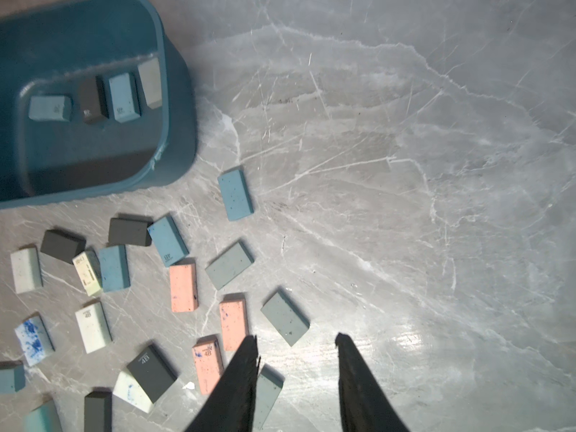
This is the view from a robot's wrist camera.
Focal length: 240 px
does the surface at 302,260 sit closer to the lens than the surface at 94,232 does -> Yes.
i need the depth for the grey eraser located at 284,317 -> 23.7 centimetres.
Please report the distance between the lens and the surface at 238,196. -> 24.8 centimetres.
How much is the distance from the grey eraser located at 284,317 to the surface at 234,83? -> 23.2 centimetres.
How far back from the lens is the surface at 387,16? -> 23.6 centimetres.
